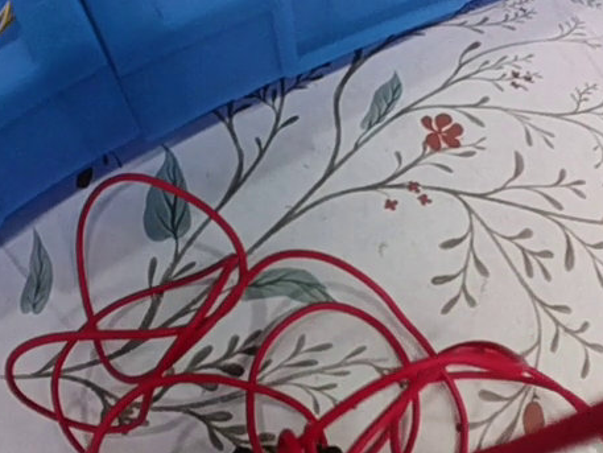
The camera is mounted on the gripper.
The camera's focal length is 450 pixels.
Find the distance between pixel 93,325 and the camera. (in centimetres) 11.0
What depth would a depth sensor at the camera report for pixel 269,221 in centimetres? 12.4
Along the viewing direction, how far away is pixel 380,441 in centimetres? 9.8
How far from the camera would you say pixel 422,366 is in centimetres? 10.6
